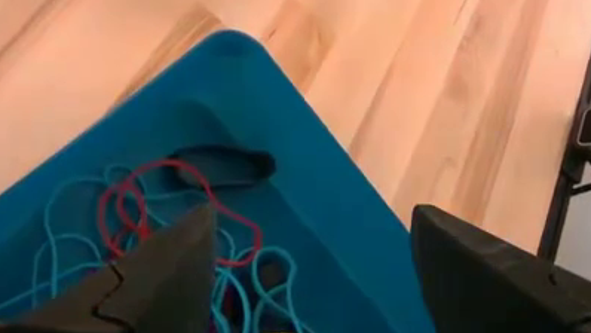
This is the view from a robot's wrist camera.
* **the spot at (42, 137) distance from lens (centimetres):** 22.3
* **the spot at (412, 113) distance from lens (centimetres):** 34.4
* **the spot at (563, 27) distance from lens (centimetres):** 45.4
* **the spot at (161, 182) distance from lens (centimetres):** 24.5
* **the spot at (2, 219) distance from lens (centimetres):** 19.1
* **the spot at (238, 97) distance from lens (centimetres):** 24.8
